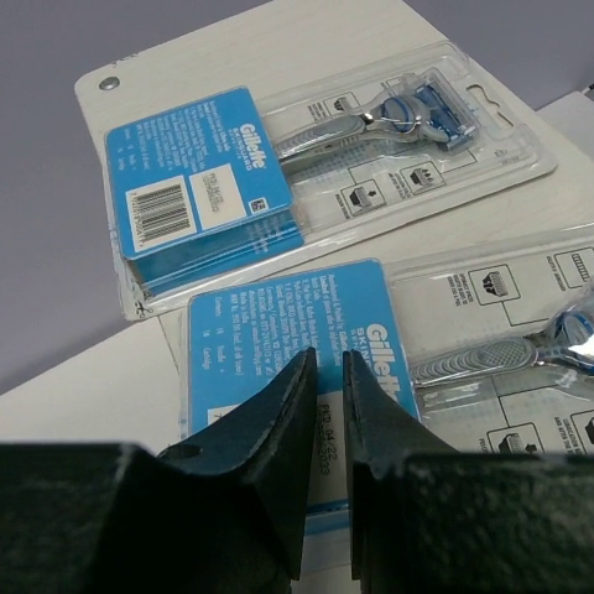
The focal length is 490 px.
**Question:** To approach the white Gillette Skinguard pack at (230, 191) from its side facing away from the gripper, should you come in from the right or left, in the camera's view?
**Answer:** Left.

**Question:** Suppose two grippers wait at opposite side edges of the image. Which one, right or left, has the longer reach to the blue-and-white box at (199, 191)?
**Answer:** Right.

**Question:** With x increasing rightward, is the step dx from the blue-and-white box at (199, 191) to the image centre positive?
**Answer:** Yes.

**Question:** Should a hand pushing the white Gillette Skinguard pack toward the gripper rest on its left side, camera's view?
**Answer:** Yes.

